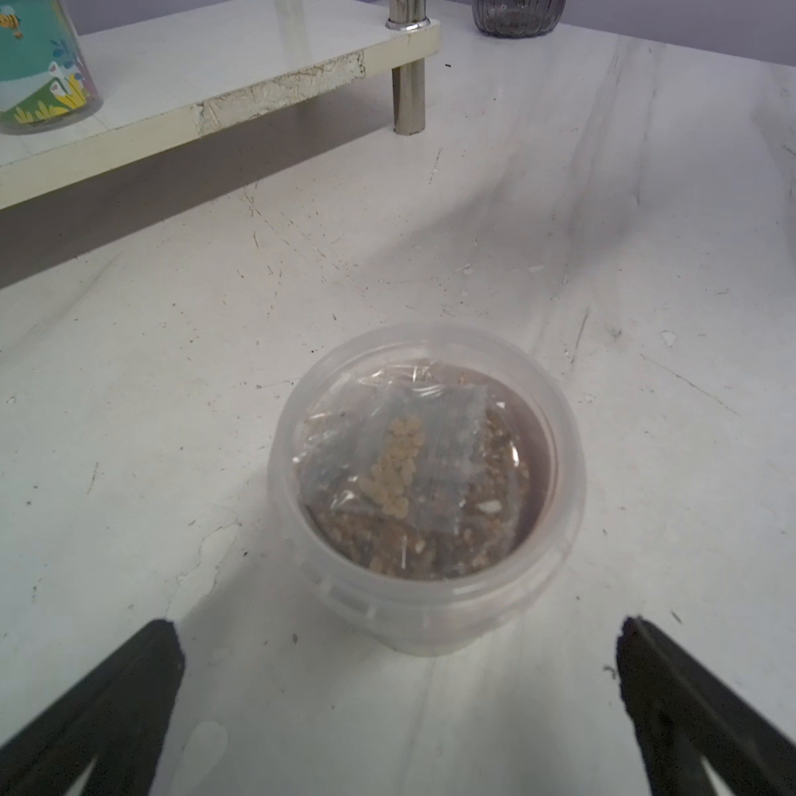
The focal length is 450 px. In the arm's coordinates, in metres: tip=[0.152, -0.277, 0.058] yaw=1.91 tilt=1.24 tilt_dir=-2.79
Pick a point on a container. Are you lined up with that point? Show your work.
Container: at (9, 48)
Going straight down, the gripper lands at: (409, 694)
Error right in the picture: about -0.171 m
Error up in the picture: about 0.208 m
Picture right, in the arm's axes = (cos(yaw), sin(yaw)) = (cos(1.91), sin(1.91)) = (-0.333, 0.943)
Picture up, in the arm's axes = (-sin(yaw), cos(yaw)) = (-0.943, -0.333)
Move = error right * picture right + error up * picture up = -0.171 * (-0.333, 0.943) + 0.208 * (-0.943, -0.333) = (-0.139, -0.231) m
Target = tip + move = (0.152, -0.277) + (-0.139, -0.231) = (0.013, -0.508) m
Length of the move = sqrt((-0.139)^2 + (-0.231)^2) = 0.270 m
Lined up (within 0.02 m)? 0.270 >= 0.02, so no
